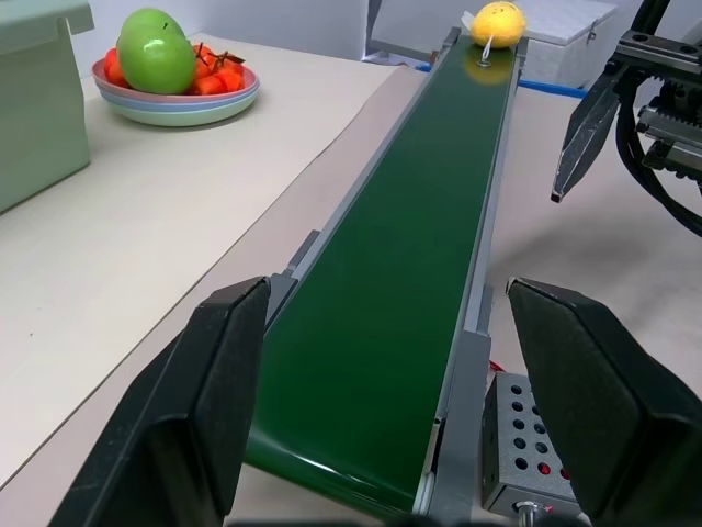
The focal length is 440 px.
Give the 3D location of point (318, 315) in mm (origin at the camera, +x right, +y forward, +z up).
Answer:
(-15, 203, -24)

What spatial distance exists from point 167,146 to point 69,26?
0.154 meters

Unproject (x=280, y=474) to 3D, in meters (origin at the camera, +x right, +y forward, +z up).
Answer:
(-0.026, 0.158, -0.077)

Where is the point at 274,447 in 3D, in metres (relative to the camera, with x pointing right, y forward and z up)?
(-0.028, 0.158, -0.067)

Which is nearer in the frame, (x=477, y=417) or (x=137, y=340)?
(x=477, y=417)

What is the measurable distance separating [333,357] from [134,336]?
155 millimetres

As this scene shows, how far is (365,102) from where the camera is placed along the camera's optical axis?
0.572m

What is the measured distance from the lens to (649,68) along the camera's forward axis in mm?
181

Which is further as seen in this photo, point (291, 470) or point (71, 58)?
point (71, 58)

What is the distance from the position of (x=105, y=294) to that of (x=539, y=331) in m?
0.294

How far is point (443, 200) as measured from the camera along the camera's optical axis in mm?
277

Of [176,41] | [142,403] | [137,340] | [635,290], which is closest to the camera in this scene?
[142,403]

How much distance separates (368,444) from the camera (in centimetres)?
15.8

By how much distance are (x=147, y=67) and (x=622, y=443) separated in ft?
1.621

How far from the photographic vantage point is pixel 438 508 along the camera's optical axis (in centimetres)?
14.1

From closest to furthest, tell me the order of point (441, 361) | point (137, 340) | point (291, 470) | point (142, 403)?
point (142, 403) < point (291, 470) < point (441, 361) < point (137, 340)

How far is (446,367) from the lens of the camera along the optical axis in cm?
18.6

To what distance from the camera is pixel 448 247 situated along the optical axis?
243 millimetres

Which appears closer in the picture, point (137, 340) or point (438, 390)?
point (438, 390)

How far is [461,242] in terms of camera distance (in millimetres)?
247

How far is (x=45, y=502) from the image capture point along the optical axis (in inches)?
7.78

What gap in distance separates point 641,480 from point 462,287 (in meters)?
0.161

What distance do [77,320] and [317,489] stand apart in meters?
0.212
